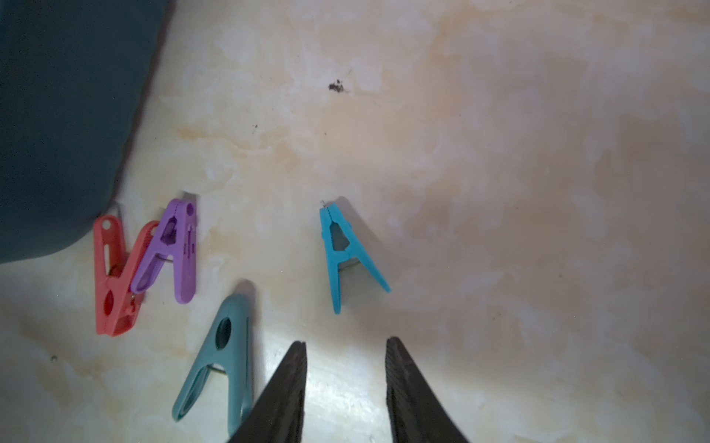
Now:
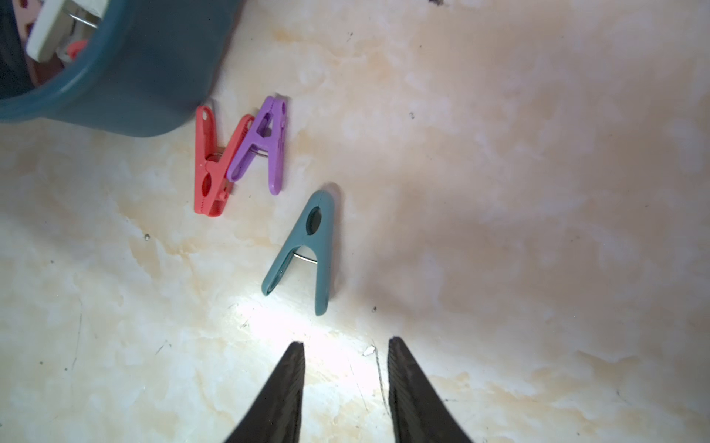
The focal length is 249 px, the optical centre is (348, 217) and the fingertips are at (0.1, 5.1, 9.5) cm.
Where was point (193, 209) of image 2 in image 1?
[96, 330]
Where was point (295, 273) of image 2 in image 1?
[214, 386]
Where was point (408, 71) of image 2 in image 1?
[315, 159]
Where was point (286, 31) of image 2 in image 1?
[190, 127]
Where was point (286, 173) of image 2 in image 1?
[199, 275]
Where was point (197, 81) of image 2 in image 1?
[97, 188]
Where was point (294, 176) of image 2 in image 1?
[209, 277]
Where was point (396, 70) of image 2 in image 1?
[303, 159]
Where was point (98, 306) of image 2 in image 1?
out of view
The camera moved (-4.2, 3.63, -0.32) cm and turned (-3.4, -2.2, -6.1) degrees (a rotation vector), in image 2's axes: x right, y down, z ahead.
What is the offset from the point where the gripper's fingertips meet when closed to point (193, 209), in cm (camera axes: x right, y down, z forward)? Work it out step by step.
In image 1: (96, 330)
Lens distortion: small
Without the rotation = (96, 330) rotated by (3.4, 2.2, 6.1) degrees = (111, 284)
Disparity in x = 111 - 193 = -82 px
Pixels from centre = 111 - 348 = -237 px
Depth = (focal length * move right - pixels from centre * move ahead) / disparity = (249 * (-4.2) - (-237) * (-0.32)) / (-82) = (-1045.8 - 75.84) / (-82) = -1121.64 / (-82) = 13.7 cm
Right of the camera = (x - centre x) * depth / focal length = (193 - 348) * 13.7 / 249 = -8.5 cm
Down from the camera = (y - centre y) * depth / focal length = (209 - 217) * 13.7 / 249 = -0.4 cm
From the fingertips = (right, down, depth) - fingertips = (-8.5, -0.4, 13.7) - (0.1, 5.1, 9.5) = (-8.6, -5.5, 4.2) cm
Between the fingers? no
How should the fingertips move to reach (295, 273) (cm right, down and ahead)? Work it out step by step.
In image 1: (214, 386)
Lens distortion: small
Without the rotation = (214, 386) rotated by (3.4, 2.2, 6.1) degrees = (215, 349)
Disparity in x = 215 - 295 = -80 px
Pixels from centre = 215 - 348 = -133 px
Depth = (focal length * move right - pixels from centre * move ahead) / disparity = (249 * (-4.2) - (-133) * (-0.32)) / (-80) = (-1045.8 - 42.56) / (-80) = -1088.36 / (-80) = 13.6 cm
Right of the camera ~ -2.9 cm
Down from the camera ~ 2.9 cm
From the fingertips = (right, down, depth) - fingertips = (-2.9, 2.9, 13.6) - (0.1, 5.1, 9.5) = (-3.0, -2.2, 4.1) cm
Between the fingers? no
